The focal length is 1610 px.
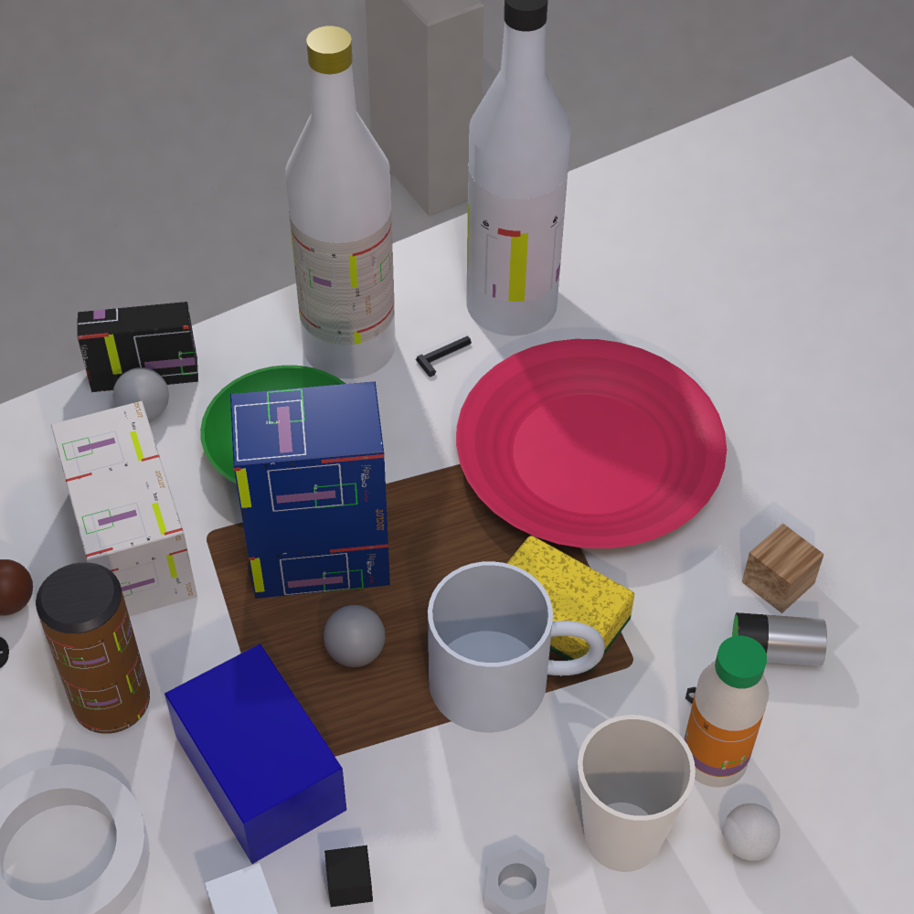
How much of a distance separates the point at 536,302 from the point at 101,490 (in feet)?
1.271

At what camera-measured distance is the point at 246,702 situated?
40.98 inches

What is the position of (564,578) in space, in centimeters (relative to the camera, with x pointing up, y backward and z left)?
(-8.5, -113.5, -7.6)

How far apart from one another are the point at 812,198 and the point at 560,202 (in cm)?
30.8

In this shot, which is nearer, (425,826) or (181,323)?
(425,826)

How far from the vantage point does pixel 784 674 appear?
112.7cm

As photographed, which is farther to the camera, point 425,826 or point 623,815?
point 425,826

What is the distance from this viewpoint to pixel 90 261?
2573 mm

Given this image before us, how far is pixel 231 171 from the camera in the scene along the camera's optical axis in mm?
2709

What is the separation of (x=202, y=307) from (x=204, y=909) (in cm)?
160.0

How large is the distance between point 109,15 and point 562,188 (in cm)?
198.6

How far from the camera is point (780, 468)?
124.1 centimetres

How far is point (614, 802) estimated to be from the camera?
41.72 inches

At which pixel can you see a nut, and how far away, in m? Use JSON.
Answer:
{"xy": [518, 868], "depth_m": 1.022}

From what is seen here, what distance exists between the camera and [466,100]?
2.499 m

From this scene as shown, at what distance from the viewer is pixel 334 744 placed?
1.089 m

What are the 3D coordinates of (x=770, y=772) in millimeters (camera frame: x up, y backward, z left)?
(-211, -1079, -209)

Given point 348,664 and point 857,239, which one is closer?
point 348,664
